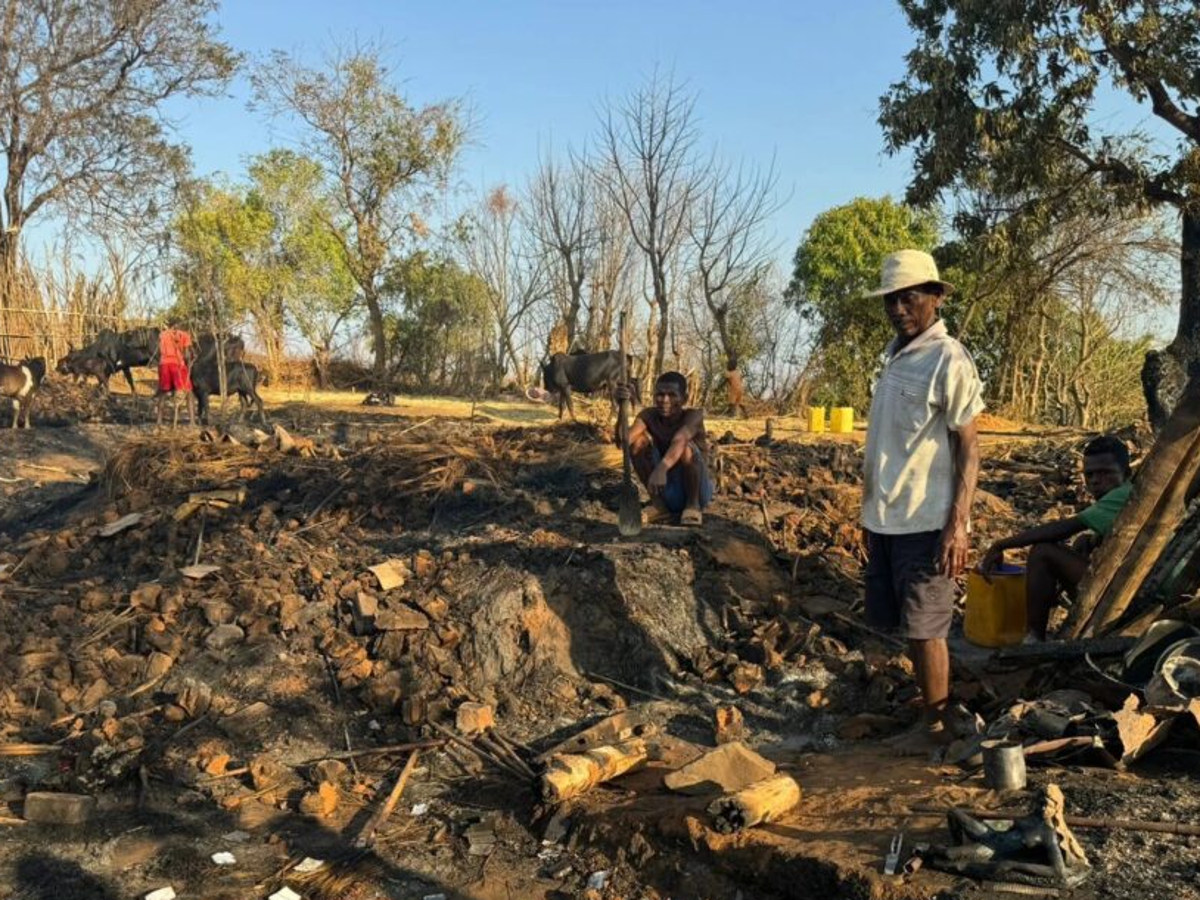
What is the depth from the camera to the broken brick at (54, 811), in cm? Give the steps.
Edges: (22, 807), (96, 809)
Actual span across the view ~ 30.6 cm
Apparent span = sqrt((96 - 22)**2 + (809 - 807)**2) = 74 px
Focal length ~ 1020 px
Distance from the camera = focal length * actual span / apparent span = 1020 * 30.6 / 74 = 421.8 cm
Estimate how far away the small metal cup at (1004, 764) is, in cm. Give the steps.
Edges: (1004, 741), (1004, 793)
Actual span across the view ~ 16.3 cm
Apparent span = 793 - 741 = 52 px
Distance from the camera = focal length * actual span / apparent span = 1020 * 16.3 / 52 = 319.7 cm
